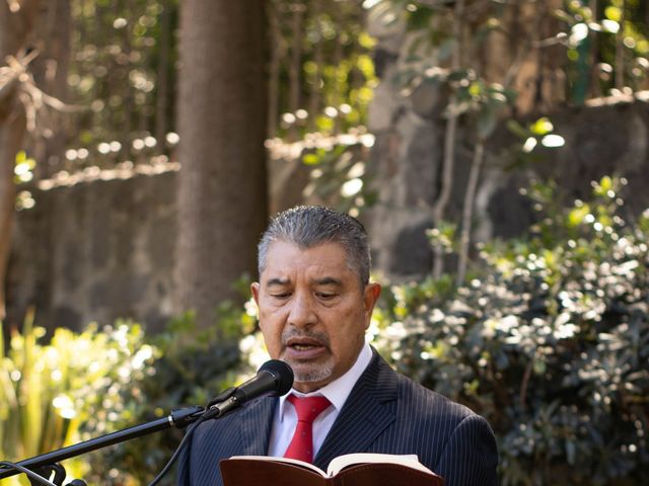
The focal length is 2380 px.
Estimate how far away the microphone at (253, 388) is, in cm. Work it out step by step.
Edges: (205, 408), (293, 377)
Physical span parallel to the image plane ≈ 20.3 cm
Span in pixels = √((293 − 205)² + (408 − 377)²) = 93 px
Depth = focal length × physical span / span in pixels = 2380 × 20.3 / 93 = 519.5 cm
